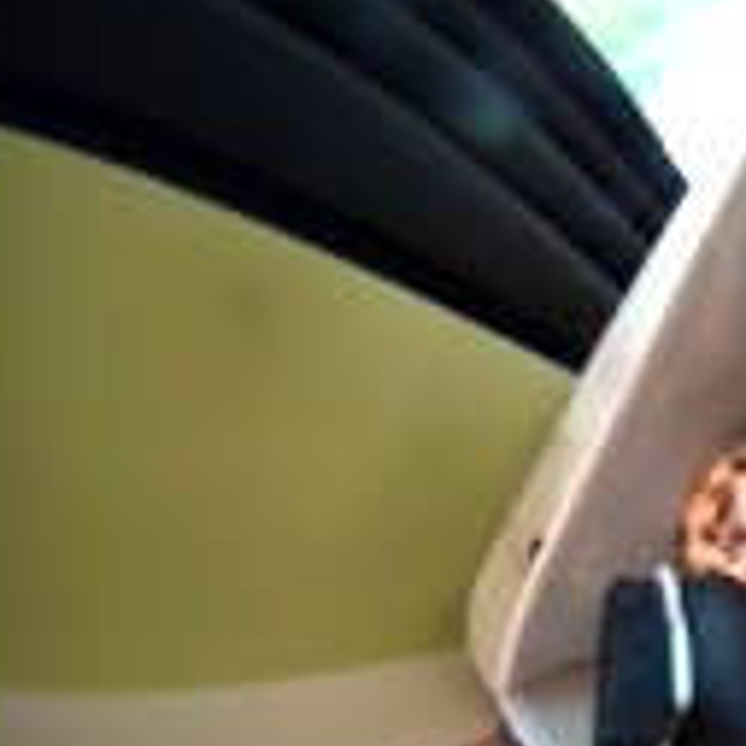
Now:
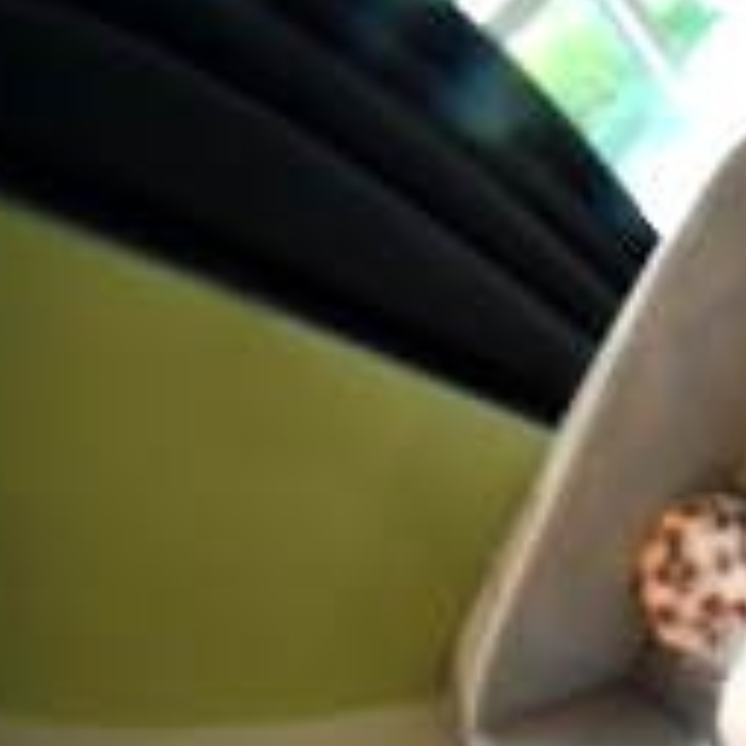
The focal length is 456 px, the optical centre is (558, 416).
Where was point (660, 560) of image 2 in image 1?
[707, 519]
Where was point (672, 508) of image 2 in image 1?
[721, 461]
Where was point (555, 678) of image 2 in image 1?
[588, 634]
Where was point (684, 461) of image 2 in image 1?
[736, 403]
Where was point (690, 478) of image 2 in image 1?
[740, 423]
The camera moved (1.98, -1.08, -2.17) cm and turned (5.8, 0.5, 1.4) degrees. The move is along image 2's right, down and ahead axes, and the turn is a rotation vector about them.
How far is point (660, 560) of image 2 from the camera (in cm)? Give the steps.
In image 1: (707, 519)
Lens distortion: small
With the camera's turn undone = (707, 519) rotated by (-5.8, -0.5, -1.4) degrees = (710, 565)
Shift in x = 710 - 660 = 50 px
Pixels from centre = 710 - 558 = 152 px
Depth = (focal length · move right - pixels from centre · move ahead) / shift = (456 · 1.98 - 152 · (-2.17)) / 50 = (902.88 - (-329.84)) / 50 = 1232.72 / 50 = 24.7 cm
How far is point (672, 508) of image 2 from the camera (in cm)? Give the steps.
In image 1: (721, 461)
Lens distortion: small
With the camera's turn undone = (721, 461) rotated by (-5.8, -0.5, -1.4) degrees = (721, 504)
Shift in x = 721 - 672 = 49 px
Pixels from centre = 721 - 558 = 163 px
Depth = (focal length · move right - pixels from centre · move ahead) / shift = (456 · 1.98 - 163 · (-2.17)) / 49 = (902.88 - (-353.71)) / 49 = 1256.59 / 49 = 25.6 cm
